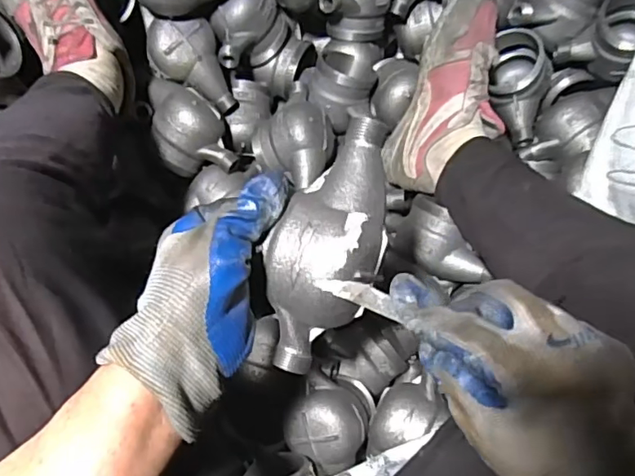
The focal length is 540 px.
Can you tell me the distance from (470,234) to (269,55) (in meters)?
0.342

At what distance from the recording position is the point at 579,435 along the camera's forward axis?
232mm

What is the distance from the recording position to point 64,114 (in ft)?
1.381

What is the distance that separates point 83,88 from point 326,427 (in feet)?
1.247

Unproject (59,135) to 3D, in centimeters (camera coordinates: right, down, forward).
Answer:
(-18.7, -7.1, 38.8)

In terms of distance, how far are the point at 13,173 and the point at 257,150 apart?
410mm

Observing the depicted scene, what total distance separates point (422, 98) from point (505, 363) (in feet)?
1.625

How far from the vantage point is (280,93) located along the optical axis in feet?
2.464

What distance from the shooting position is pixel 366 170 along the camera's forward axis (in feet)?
1.090

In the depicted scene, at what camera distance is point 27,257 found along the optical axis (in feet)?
0.885

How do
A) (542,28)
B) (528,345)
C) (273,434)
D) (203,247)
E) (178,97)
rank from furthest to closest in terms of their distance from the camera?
1. (542,28)
2. (178,97)
3. (273,434)
4. (203,247)
5. (528,345)

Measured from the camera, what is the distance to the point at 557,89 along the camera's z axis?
758 mm

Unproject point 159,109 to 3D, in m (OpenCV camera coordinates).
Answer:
(-0.189, -0.146, 0.649)

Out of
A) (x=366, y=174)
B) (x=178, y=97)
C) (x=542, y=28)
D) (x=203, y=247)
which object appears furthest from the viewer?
(x=542, y=28)

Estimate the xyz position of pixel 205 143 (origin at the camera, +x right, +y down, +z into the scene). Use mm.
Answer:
(-136, -107, 651)

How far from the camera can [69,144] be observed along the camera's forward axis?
39.0cm

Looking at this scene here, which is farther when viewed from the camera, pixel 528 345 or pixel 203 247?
pixel 203 247

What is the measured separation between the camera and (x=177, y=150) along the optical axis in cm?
64.9

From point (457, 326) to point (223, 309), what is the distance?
0.393 ft

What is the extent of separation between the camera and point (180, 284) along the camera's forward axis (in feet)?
0.889

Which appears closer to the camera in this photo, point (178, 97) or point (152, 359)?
point (152, 359)

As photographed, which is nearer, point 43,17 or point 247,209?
point 247,209

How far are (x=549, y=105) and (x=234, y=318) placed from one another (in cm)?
61.2
